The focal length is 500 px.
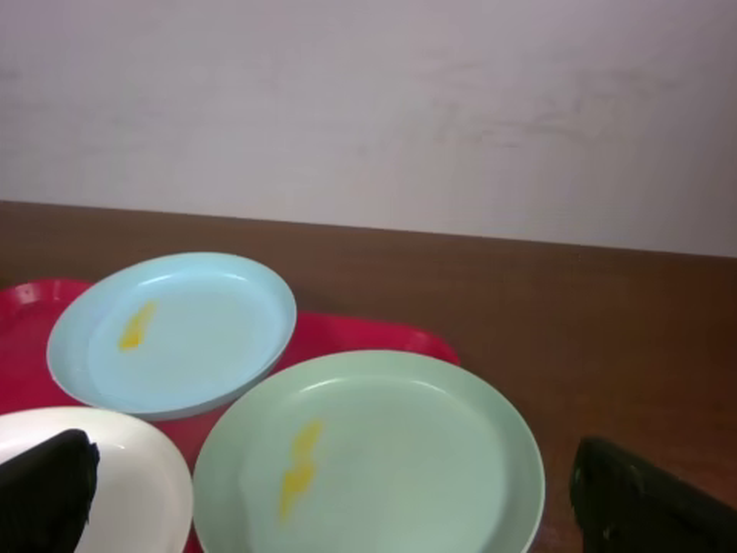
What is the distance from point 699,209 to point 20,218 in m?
0.835

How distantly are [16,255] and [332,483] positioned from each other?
473 millimetres

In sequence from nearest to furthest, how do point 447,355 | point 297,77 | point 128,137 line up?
point 447,355, point 297,77, point 128,137

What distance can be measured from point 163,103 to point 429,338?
44.0 cm

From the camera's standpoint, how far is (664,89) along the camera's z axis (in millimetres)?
536

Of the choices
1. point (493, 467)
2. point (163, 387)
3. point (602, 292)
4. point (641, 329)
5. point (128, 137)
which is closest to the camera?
point (493, 467)

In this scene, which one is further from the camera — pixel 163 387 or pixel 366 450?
pixel 163 387

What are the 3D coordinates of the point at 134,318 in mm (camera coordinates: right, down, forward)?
(-197, 36, 405)

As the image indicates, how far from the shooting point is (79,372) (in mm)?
346

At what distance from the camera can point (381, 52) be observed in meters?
0.545

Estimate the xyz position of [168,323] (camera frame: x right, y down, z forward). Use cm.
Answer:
(-16.7, 3.9, 40.2)

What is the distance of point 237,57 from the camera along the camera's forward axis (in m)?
0.559

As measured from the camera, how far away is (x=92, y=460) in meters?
0.093

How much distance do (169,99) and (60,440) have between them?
59.4cm

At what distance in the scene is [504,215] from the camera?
61.6cm

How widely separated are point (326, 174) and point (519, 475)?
436 mm

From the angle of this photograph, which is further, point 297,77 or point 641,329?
point 297,77

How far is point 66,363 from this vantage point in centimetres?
34.8

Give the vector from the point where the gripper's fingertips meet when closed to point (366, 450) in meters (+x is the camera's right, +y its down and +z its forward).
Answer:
(0.006, 0.071, 0.208)

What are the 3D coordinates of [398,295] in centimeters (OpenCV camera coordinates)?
(2.8, 1.9, 49.5)

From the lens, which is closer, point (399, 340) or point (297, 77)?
point (399, 340)

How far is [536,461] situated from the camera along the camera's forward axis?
0.865ft

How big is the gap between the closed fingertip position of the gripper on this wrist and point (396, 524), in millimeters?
193

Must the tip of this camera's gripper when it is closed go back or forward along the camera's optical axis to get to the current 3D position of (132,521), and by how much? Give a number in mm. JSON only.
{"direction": "forward", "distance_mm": 161}

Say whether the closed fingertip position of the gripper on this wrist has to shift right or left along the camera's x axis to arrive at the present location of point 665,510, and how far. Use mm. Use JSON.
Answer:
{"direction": "right", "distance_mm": 49}

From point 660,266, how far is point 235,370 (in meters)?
0.480

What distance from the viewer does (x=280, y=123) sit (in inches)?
23.25
